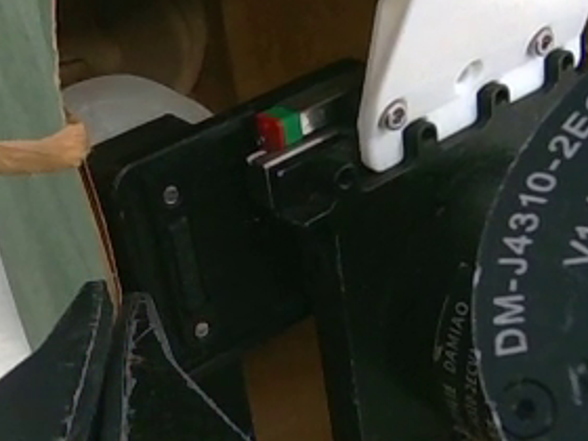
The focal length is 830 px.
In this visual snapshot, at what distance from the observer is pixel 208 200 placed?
154 millimetres

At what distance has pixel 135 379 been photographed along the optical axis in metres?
0.098

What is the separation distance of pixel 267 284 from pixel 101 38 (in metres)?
0.234

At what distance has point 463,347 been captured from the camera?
0.158 meters

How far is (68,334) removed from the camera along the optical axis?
0.371 feet

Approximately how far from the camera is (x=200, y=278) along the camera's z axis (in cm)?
15.7

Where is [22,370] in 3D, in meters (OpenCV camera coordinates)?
(-0.033, 0.019, 0.098)

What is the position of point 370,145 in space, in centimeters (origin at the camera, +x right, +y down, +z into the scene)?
(1.3, -1.4, 15.6)

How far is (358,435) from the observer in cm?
17.2

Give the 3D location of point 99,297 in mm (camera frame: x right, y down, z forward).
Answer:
(-32, 13, 132)

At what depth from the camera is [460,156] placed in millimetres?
163

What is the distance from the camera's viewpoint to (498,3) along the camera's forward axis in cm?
15.0

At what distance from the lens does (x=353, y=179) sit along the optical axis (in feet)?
0.507

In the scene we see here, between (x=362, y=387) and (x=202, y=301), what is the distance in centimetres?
3.6
